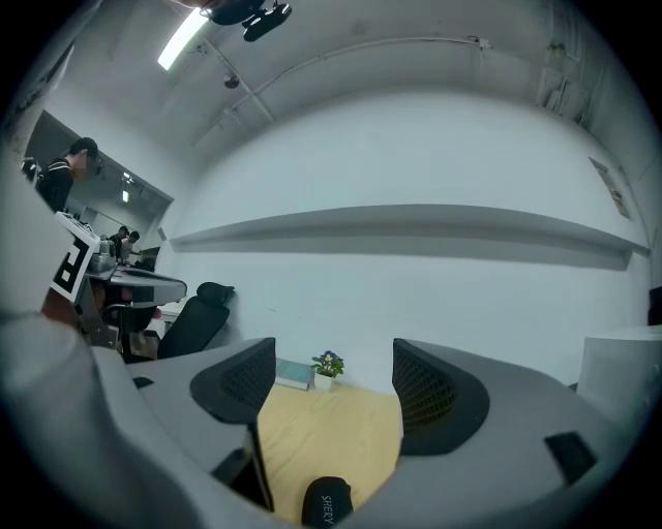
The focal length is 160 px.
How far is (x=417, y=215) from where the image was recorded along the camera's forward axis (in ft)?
1.995

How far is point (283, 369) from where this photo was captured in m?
0.551

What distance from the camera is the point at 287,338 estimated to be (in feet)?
2.435

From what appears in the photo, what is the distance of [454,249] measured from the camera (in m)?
0.586

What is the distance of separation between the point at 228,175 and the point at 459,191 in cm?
201.4

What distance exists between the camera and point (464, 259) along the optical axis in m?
0.557

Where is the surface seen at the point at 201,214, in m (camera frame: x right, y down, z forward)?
(-1.392, -0.523, 1.360)

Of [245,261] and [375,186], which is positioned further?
[245,261]

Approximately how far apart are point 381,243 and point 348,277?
0.750 feet

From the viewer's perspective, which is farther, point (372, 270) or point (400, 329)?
point (372, 270)

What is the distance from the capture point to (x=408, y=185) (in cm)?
58.9

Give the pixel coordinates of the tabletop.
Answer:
(332, 435)

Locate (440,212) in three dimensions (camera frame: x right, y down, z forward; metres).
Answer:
(0.453, -0.209, 0.551)

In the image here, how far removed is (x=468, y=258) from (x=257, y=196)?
1.269 m

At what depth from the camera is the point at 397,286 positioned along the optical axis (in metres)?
0.636

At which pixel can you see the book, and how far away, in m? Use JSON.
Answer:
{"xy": [294, 373], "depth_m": 0.532}

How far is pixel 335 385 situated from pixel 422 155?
1116 mm

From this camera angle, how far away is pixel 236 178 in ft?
4.156

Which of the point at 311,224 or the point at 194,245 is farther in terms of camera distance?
the point at 194,245
